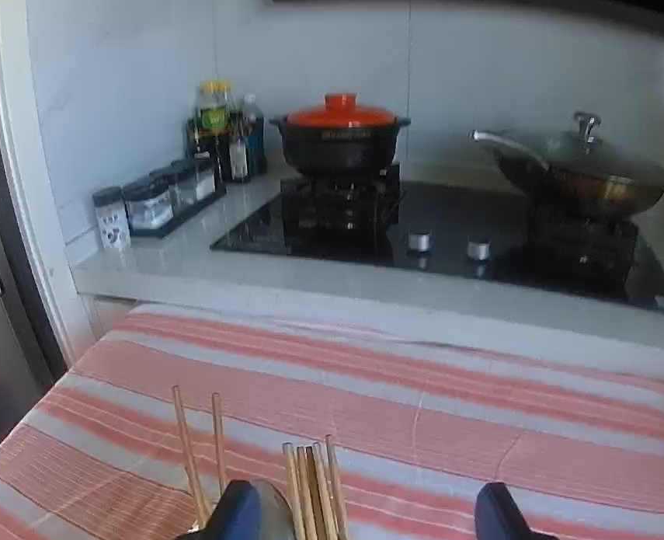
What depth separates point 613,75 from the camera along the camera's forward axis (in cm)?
85.5

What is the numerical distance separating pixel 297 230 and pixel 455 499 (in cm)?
54.2

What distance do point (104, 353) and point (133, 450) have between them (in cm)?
20.8

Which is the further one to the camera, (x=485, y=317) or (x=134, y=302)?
(x=134, y=302)

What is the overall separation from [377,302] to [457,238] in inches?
9.70

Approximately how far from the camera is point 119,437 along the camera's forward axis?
18.67 inches

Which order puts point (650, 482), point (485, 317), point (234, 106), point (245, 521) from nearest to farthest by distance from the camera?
point (245, 521) → point (650, 482) → point (485, 317) → point (234, 106)

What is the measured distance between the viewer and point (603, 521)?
342 mm

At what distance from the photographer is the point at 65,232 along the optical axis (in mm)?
747

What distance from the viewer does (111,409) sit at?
20.28 inches

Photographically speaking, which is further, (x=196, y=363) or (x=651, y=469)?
(x=196, y=363)

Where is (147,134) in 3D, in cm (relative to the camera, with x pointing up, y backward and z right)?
(29.6, -92.8, -38.6)

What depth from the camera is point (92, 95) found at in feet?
2.491

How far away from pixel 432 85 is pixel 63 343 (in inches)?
36.30

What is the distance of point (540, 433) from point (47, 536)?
52.5 cm

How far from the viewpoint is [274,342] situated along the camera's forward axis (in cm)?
62.2

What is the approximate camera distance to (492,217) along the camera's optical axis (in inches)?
34.01

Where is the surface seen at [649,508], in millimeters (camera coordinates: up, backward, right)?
(-218, -345, 311)

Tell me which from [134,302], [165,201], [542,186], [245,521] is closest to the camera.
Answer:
[245,521]

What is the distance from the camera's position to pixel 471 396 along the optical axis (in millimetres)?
511

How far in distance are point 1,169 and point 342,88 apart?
0.749 meters

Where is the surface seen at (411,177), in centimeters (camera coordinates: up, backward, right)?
(22.0, -109.6, 18.1)
